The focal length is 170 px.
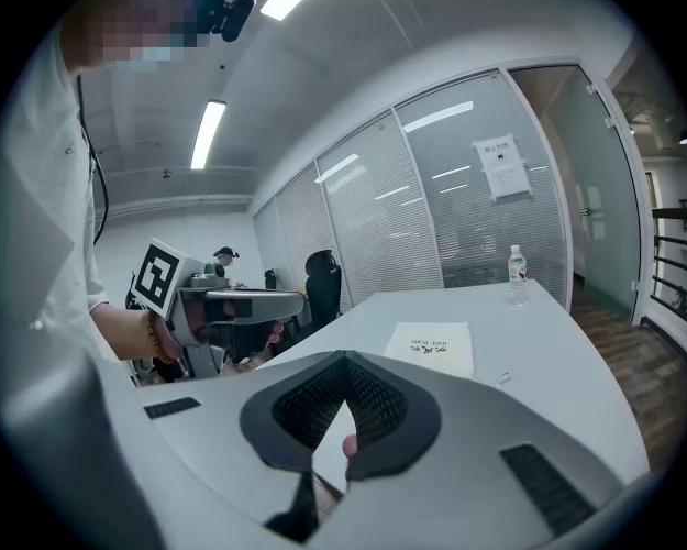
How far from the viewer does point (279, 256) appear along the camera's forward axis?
2.823m

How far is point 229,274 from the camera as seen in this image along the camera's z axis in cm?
290.0

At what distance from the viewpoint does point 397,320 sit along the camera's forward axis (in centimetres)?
67.6

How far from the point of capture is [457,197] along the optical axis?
1.085 meters

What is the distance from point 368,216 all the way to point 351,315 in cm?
112.4

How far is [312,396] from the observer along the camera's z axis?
0.237ft

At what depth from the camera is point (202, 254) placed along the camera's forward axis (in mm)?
2622

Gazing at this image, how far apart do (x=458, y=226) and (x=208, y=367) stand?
154.9 cm

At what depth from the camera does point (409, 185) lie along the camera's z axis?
4.252 feet

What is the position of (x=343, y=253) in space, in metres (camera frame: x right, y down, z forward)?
(0.000, -0.255, 1.953)

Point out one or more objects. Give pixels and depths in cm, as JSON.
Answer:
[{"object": "bag", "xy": [431, 349], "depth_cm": 41.8}]

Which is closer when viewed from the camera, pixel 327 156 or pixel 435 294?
pixel 435 294

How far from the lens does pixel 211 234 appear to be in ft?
9.038

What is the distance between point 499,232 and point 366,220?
1201mm

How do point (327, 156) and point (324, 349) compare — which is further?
point (327, 156)

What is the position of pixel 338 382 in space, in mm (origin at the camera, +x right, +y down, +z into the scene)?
(-4, 66, 92)

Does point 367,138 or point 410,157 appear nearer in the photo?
point 410,157

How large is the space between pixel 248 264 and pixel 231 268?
36.7 centimetres
